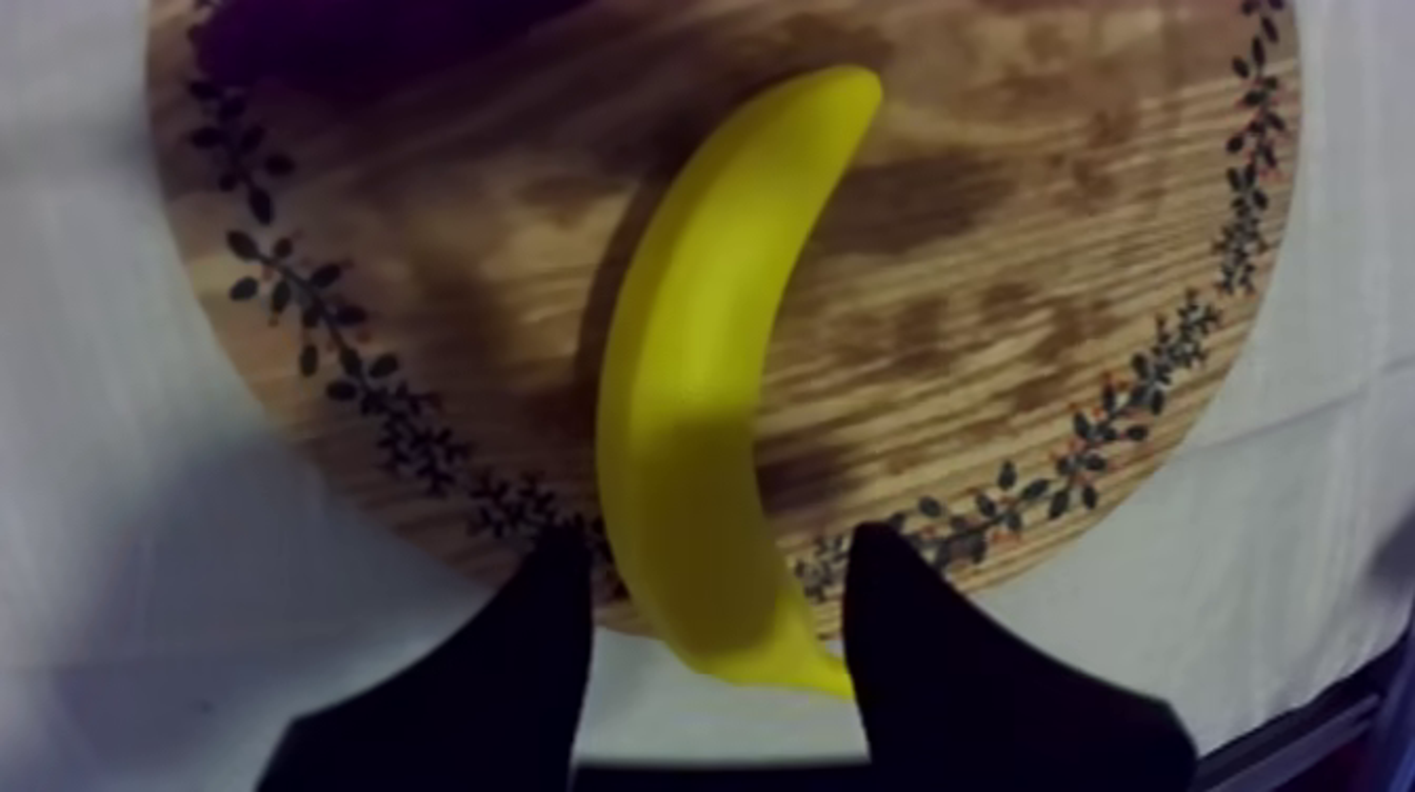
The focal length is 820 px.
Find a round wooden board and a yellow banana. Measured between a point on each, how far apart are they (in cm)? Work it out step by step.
Round wooden board: pixel (1013, 230), depth ≈ 20.8 cm
Yellow banana: pixel (706, 401), depth ≈ 16.5 cm
Offset across the image ≈ 9.6 cm
Depth offset = 20.8 - 16.5 = 4.3 cm
Distance = √(offset across the image² + depth offset²) = √(9.6² + 4.3²) = 10.5 cm
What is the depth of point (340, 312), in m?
0.178
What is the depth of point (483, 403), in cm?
19.2
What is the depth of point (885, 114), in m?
0.195
